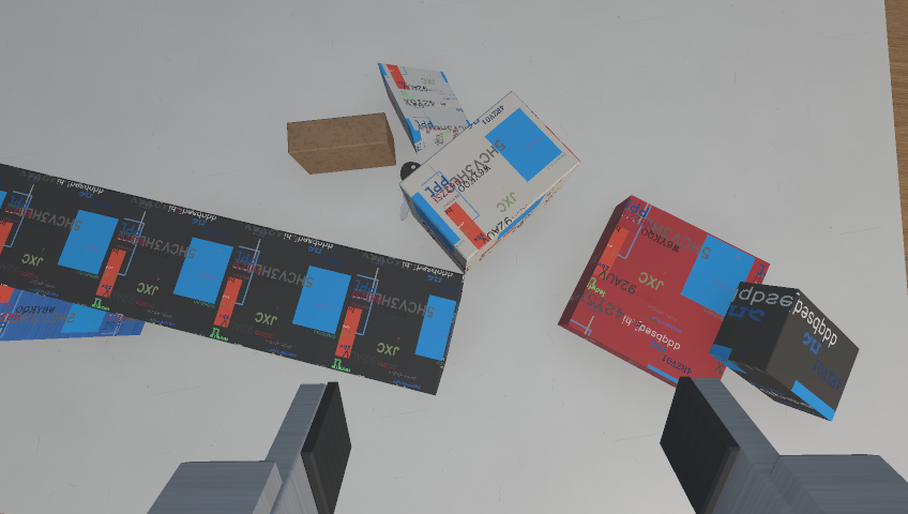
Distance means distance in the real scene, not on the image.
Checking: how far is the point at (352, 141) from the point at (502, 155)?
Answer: About 4 inches
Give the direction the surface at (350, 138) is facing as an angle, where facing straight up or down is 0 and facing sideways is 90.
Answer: About 0 deg
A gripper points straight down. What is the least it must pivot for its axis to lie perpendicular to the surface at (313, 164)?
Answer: About 90 deg
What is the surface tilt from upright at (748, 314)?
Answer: About 27 deg
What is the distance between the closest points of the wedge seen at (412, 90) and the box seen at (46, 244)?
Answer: About 4 inches
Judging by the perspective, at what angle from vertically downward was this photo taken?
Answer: About 9 deg
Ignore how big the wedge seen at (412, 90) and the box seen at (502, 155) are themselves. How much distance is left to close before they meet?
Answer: About 1 inch
